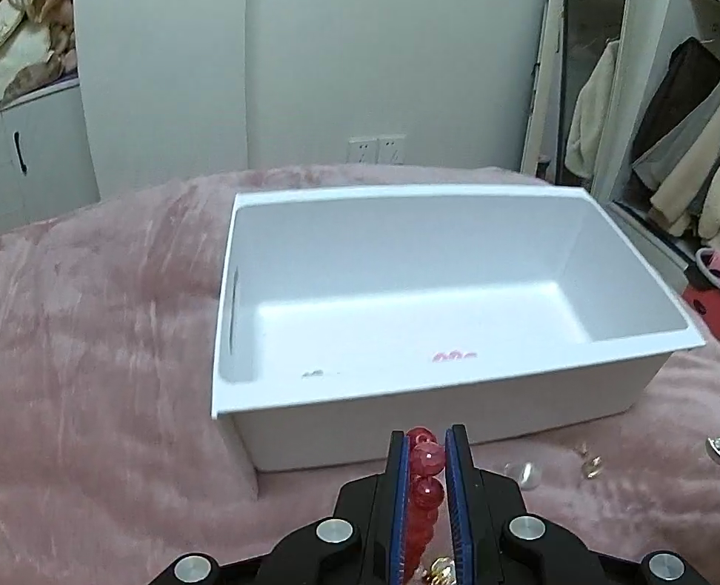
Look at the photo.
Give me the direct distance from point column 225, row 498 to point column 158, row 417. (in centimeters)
8.0 centimeters
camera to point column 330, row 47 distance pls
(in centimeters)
104.5 centimeters
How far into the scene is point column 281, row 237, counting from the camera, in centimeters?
33.7 centimeters
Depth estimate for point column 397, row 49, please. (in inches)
43.2 inches
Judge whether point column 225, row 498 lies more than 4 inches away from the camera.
yes
